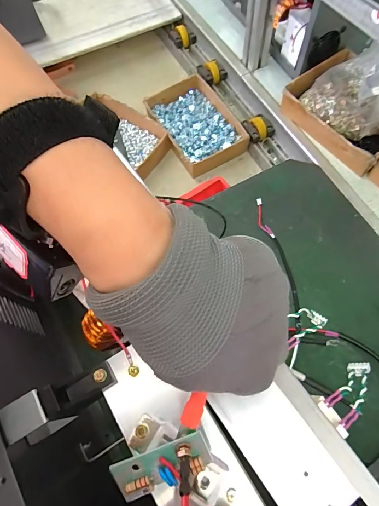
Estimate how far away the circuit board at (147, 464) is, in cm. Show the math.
Endpoints: (117, 485), (209, 448)
Physical span ≈ 6.8 cm
Apparent span = √((209 - 117)² + (485 - 448)²) = 99 px
Focal length ≈ 320 px
Distance = focal length × physical span / apparent span = 320 × 6.8 / 99 = 22.0 cm
